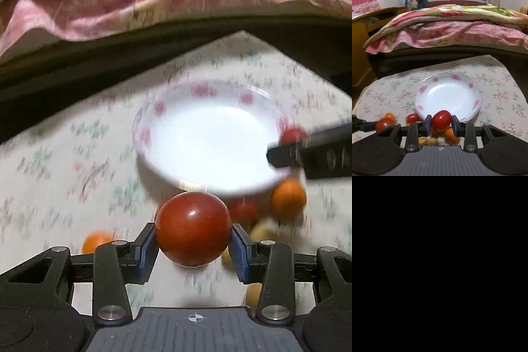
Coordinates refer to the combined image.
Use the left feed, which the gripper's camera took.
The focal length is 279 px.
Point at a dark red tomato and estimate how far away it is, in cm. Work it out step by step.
Position in the image: (192, 229)
Opposite edges: (156, 229), (231, 229)
Span in the image = 231 - 156 = 75 px
Physical span: about 3.7 cm
Depth = focal length * physical span / span in the image = 279 * 3.7 / 75 = 13.8 cm
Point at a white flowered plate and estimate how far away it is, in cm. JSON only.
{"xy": [158, 108], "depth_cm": 33.0}
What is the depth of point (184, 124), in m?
0.33
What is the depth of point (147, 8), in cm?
34.1
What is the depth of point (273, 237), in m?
0.23
